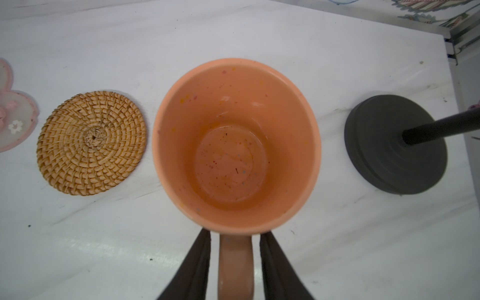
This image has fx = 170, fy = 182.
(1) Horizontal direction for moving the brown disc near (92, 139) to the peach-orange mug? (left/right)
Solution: Right.
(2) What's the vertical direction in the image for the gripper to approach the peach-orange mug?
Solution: Up.
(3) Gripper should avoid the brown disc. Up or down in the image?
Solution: Down.
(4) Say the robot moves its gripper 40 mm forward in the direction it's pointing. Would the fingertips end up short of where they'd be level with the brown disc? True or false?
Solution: True.
